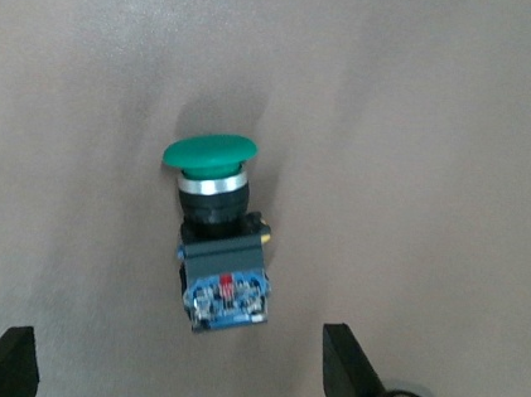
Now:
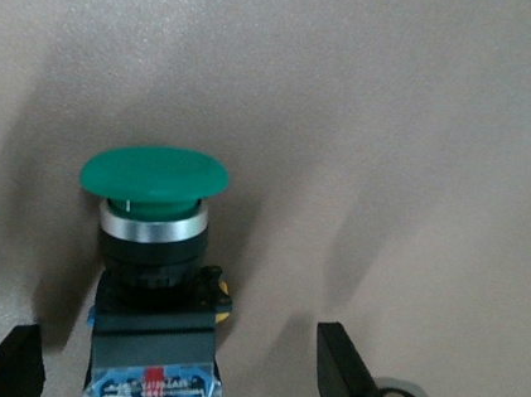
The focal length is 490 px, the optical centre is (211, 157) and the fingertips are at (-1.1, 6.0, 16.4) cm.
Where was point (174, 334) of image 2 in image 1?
[235, 252]
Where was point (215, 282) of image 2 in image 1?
[257, 220]
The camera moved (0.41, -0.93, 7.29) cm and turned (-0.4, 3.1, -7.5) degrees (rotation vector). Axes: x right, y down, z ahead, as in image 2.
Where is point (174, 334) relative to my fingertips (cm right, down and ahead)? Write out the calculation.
Same point in image 1: (235, 252)
Lens distortion: small
Without the rotation = (235, 252) rotated by (0.4, -3.1, 7.5) degrees = (196, 249)
Disparity in y = 249 - 334 = -85 px
Pixels from centre = 249 - 157 = 92 px
Depth = (focal length * move down - pixels from centre * move ahead) / disparity = (490 * (-0.93) - 92 * 7.29) / (-85) = (-455.7 - 670.68) / (-85) = -1126.38 / (-85) = 13.3 cm
Right of the camera = (x - centre x) * depth / focal length = (174 - 211) * 13.3 / 490 = -1.0 cm
Down from the camera = (y - centre y) * depth / focal length = (334 - 157) * 13.3 / 490 = 4.8 cm
Offset = (right, down, depth) - fingertips = (-1.0, 4.8, 13.3) - (-1.1, 6.0, 16.4) = (0.1, -1.2, -3.1) cm
Between the fingers? maybe
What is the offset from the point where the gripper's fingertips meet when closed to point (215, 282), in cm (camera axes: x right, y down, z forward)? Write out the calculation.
Same point in image 1: (257, 220)
Lens distortion: small
Without the rotation = (257, 220) rotated by (0.4, -3.1, 7.5) degrees = (222, 220)
Disparity in y = 220 - 282 = -62 px
Pixels from centre = 220 - 157 = 63 px
Depth = (focal length * move down - pixels from centre * move ahead) / disparity = (490 * (-0.93) - 63 * 7.29) / (-62) = (-455.7 - 459.27) / (-62) = -914.97 / (-62) = 14.8 cm
Right of the camera = (x - centre x) * depth / focal length = (215 - 211) * 14.8 / 490 = 0.1 cm
Down from the camera = (y - centre y) * depth / focal length = (282 - 157) * 14.8 / 490 = 3.8 cm
Offset = (right, down, depth) - fingertips = (0.1, 3.8, 14.8) - (-1.1, 6.0, 16.4) = (1.2, -2.2, -1.6) cm
Between the fingers? no
